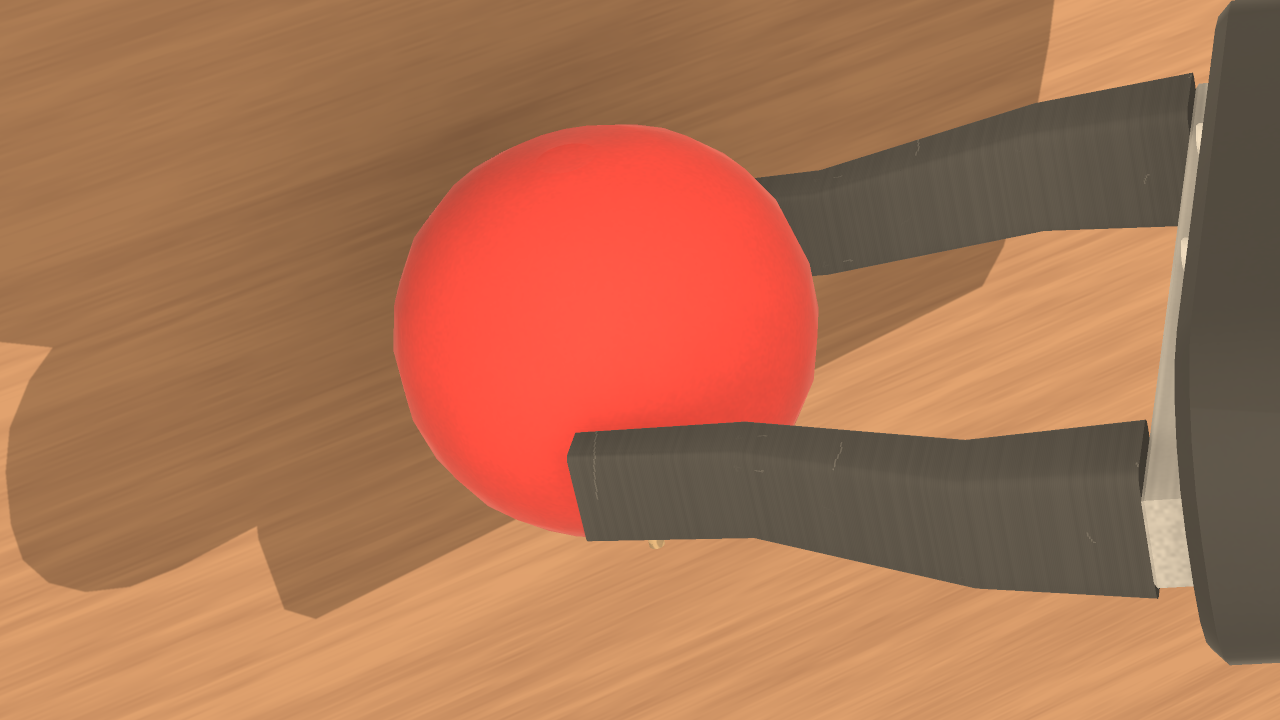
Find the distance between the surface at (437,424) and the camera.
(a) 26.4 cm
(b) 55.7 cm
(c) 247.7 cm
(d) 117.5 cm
b
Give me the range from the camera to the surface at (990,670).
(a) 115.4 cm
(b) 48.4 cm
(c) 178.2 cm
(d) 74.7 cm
d
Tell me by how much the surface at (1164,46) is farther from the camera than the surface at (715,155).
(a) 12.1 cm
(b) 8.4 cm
a
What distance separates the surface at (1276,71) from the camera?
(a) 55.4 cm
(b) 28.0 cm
a
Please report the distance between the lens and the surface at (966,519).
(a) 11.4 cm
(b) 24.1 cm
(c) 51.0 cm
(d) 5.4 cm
c
